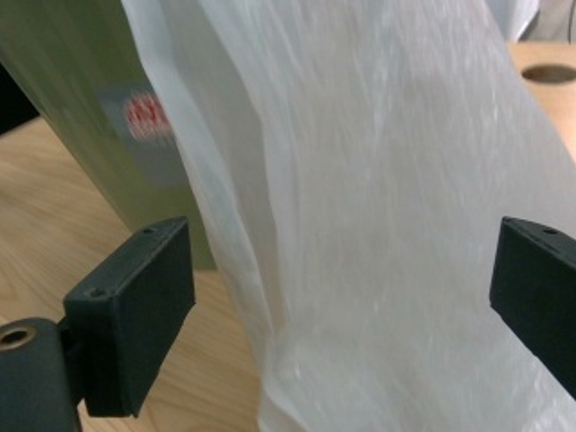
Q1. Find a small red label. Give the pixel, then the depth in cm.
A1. column 144, row 114, 17cm

